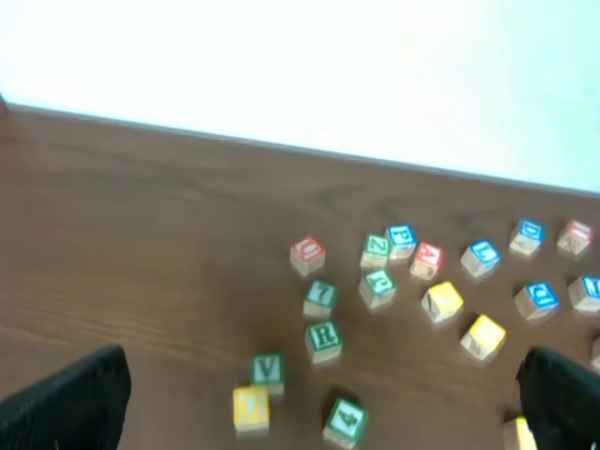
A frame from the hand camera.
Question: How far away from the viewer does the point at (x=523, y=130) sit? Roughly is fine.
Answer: I'd estimate 55 cm.

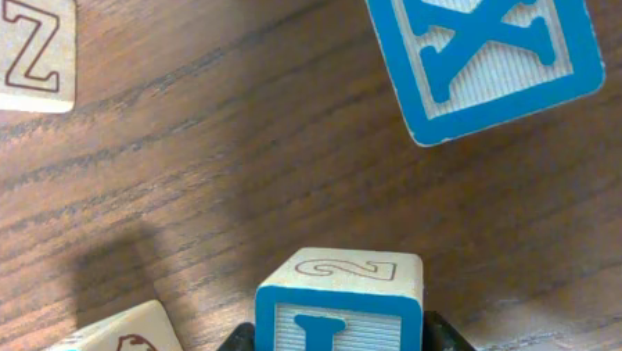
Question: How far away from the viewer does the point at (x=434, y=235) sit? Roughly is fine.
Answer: I'd estimate 10 cm.

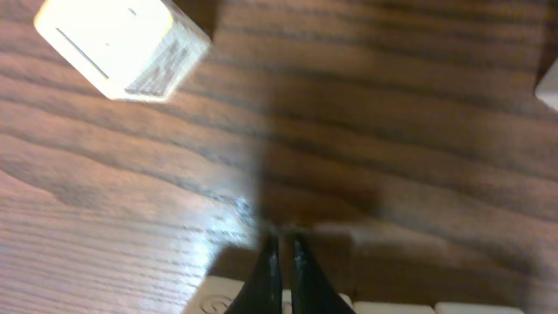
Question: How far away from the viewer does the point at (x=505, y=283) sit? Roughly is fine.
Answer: I'd estimate 10 cm.

